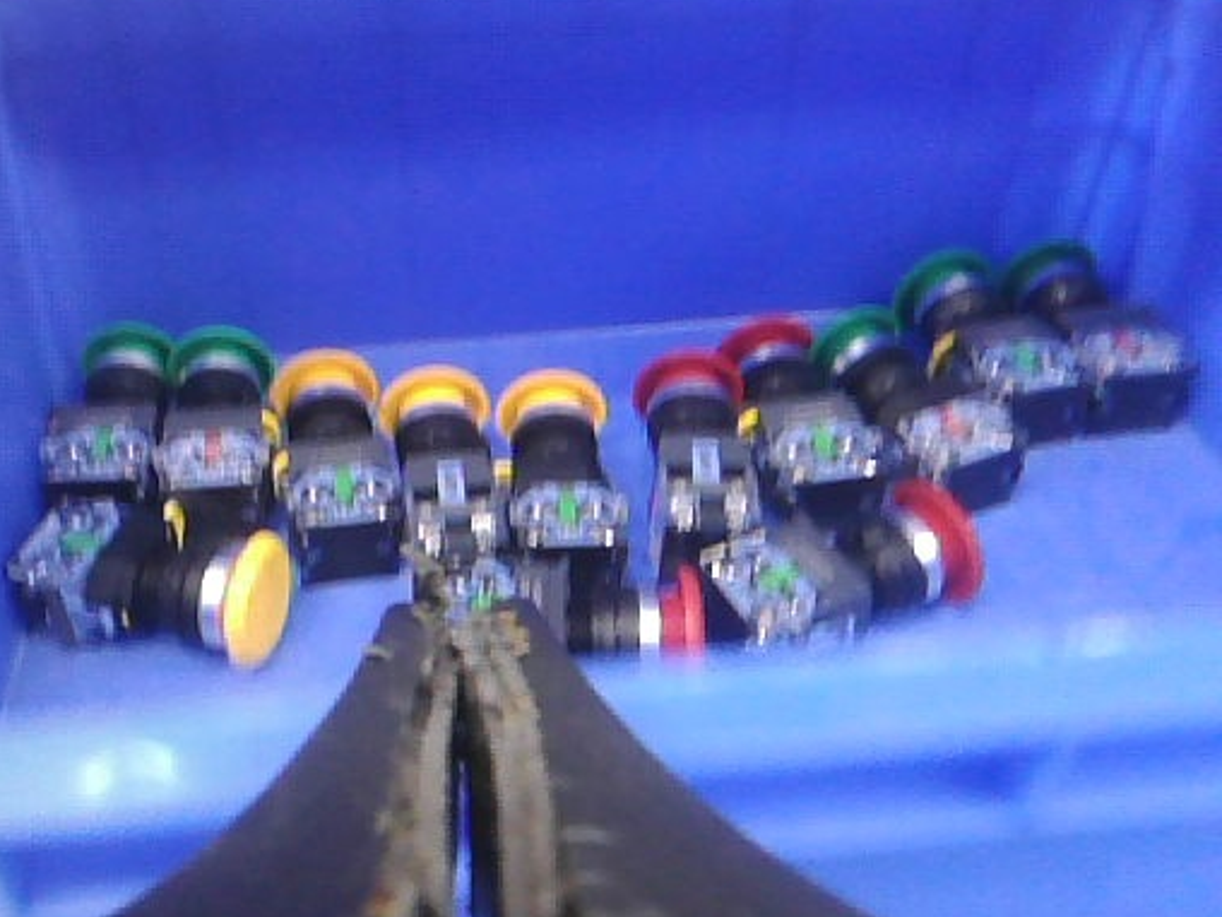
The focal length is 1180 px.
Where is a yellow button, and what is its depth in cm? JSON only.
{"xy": [256, 602], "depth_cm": 33.7}
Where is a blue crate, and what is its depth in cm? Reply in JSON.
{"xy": [578, 140], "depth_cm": 42.4}
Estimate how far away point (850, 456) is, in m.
0.379
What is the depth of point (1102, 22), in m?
0.416
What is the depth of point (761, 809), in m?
0.151
